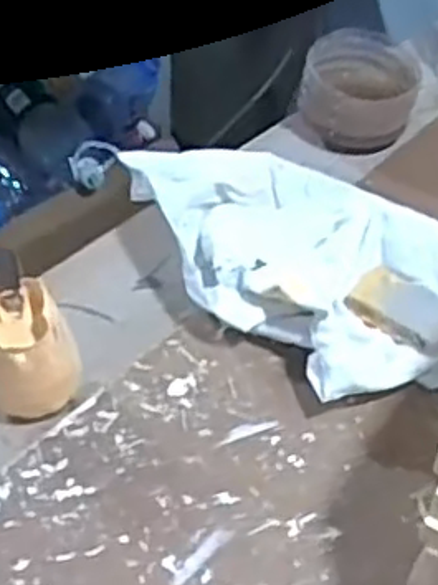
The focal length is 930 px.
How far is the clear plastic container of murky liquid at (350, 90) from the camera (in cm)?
84.4
